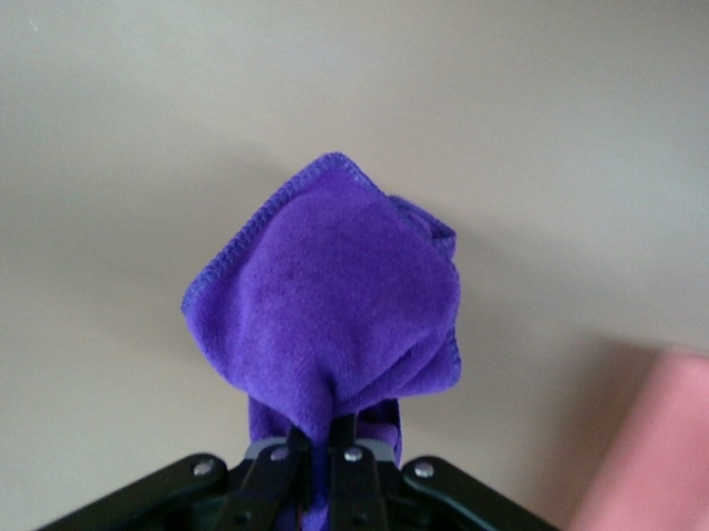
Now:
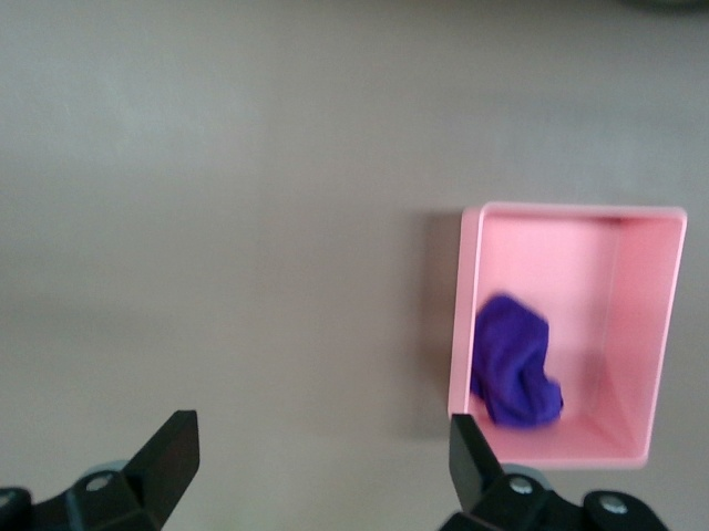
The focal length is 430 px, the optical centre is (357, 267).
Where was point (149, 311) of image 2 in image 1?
[126, 390]
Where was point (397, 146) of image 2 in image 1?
[609, 228]
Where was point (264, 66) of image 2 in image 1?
[421, 27]
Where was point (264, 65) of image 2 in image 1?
[422, 24]
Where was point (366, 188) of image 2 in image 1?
[532, 285]
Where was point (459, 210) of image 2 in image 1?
[666, 350]
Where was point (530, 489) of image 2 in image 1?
on the gripper
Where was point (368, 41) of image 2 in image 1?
[633, 23]
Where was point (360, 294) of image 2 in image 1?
[465, 436]
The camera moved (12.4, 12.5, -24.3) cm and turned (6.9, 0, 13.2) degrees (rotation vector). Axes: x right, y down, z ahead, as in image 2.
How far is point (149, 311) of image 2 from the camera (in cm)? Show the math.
Match in image 1: (126, 390)
Lens distortion: small
With the camera's turn undone = (126, 390) rotated by (-6.9, 0, -13.2) degrees = (156, 501)
Parallax in y = 501 - 311 = 190 px
Pixels from centre = 501 - 267 = 234 px
Depth = (focal length * move down - pixels from centre * move ahead) / parallax = (430 * 12.5 - 234 * (-24.3)) / 190 = (5375 - (-5686.2)) / 190 = 11061.2 / 190 = 58.2 cm
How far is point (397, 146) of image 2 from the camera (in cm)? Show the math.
Match in image 1: (609, 228)
Lens distortion: small
With the camera's turn undone = (609, 228) rotated by (-6.9, 0, -13.2) degrees = (597, 224)
Parallax in x = 597 - 397 = 200 px
Pixels from centre = 597 - 357 = 240 px
Depth = (focal length * move right - pixels from centre * move ahead) / parallax = (430 * 12.4 - 240 * (-24.3)) / 200 = (5332 - (-5832)) / 200 = 11164 / 200 = 55.8 cm
